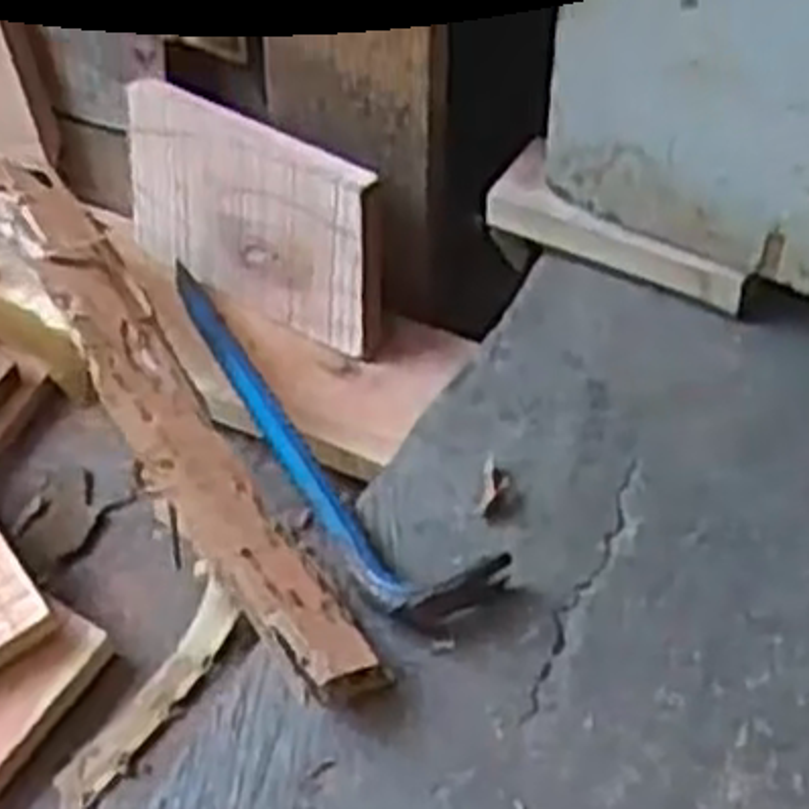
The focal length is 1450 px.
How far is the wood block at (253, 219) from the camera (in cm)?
85.5
